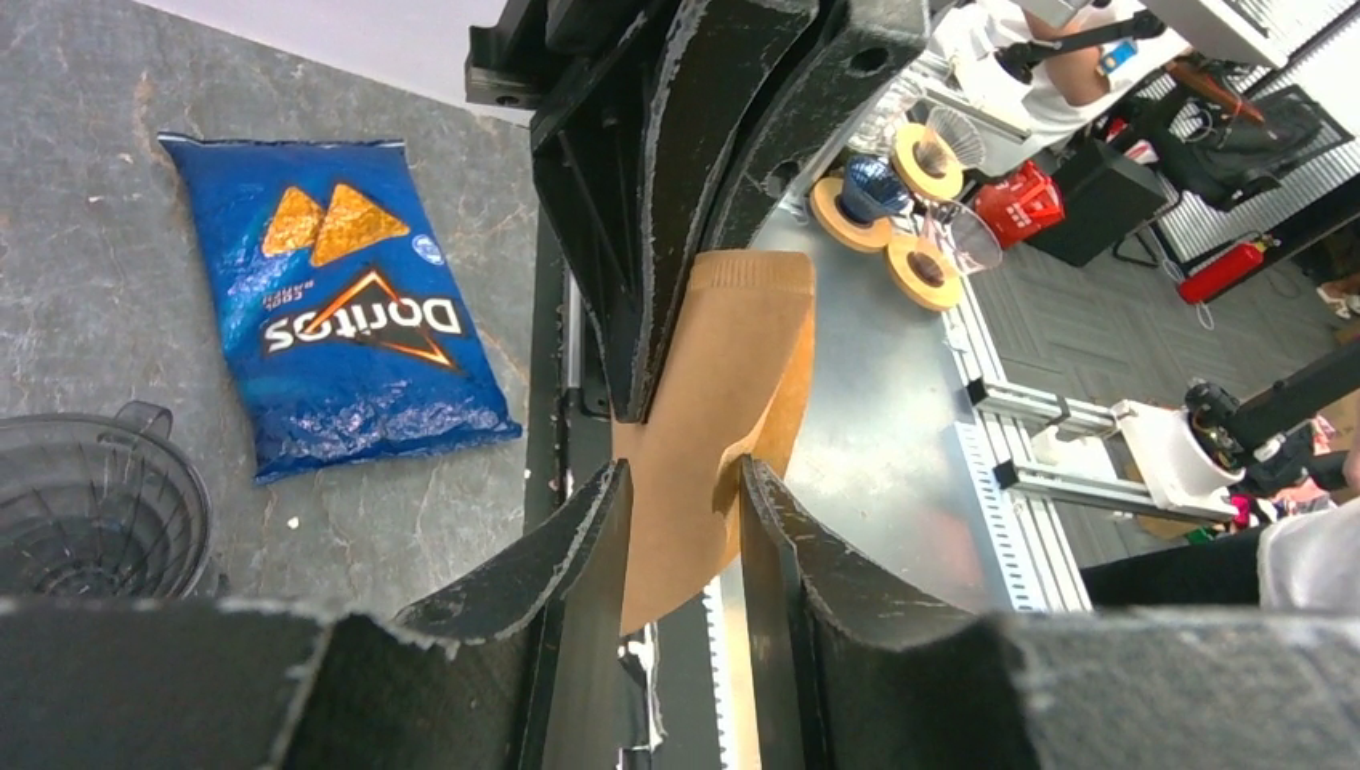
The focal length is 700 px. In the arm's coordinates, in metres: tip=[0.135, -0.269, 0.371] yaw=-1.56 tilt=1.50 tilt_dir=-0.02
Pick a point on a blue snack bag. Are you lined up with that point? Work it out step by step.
Blue snack bag: pixel (352, 345)
Going straight down, the gripper lands at: (647, 513)
Gap right in the image ≈ -0.116 m
Gap up in the image ≈ 0.230 m
Image right, in the arm's axes = (cos(yaw), sin(yaw)) = (cos(-1.56), sin(-1.56)) = (0.011, -1.000)
Image up, in the arm's axes = (-sin(yaw), cos(yaw)) = (1.000, 0.011)
Move = gap right × image right + gap up × image up = -0.116 × (0.011, -1.000) + 0.230 × (1.000, 0.011) = (0.229, 0.119) m
Target = tip + move = (0.135, -0.269) + (0.229, 0.119) = (0.364, -0.150) m
Length of the move = √(0.229² + 0.119²) = 0.258 m
Lined up (within 0.02 m)? 0.258 ≥ 0.02, so no
